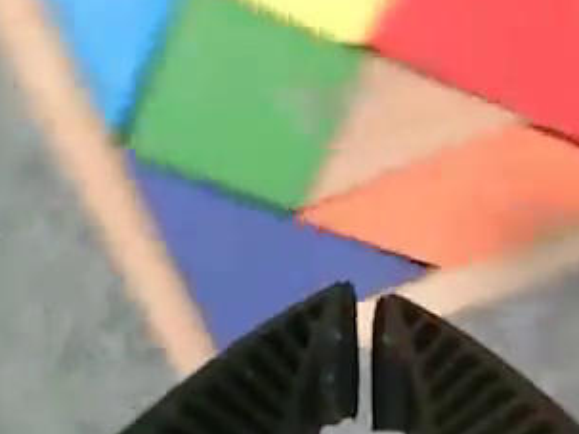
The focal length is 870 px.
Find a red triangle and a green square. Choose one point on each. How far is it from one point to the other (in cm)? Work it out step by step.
Red triangle: at (507, 12), depth ≈ 16.6 cm
Green square: at (243, 104), depth ≈ 17.0 cm
Gap in the image plane ≈ 5.4 cm
Depth gap = 17.0 - 16.6 = 0.4 cm
Distance = √(gap in the image plane² + depth gap²) = √(5.4² + 0.4²) = 5.4 cm
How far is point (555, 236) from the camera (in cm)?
18.7
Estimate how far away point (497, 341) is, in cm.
20.3
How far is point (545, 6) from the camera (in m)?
0.166
